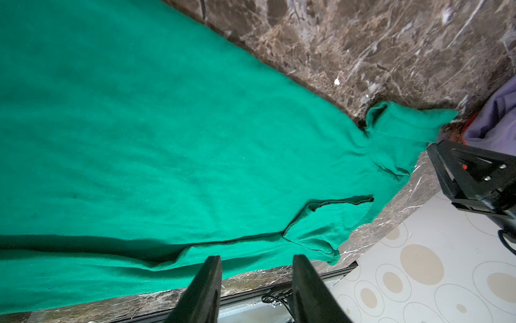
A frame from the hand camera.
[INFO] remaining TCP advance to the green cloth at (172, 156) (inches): 3
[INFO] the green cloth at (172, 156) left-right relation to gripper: left
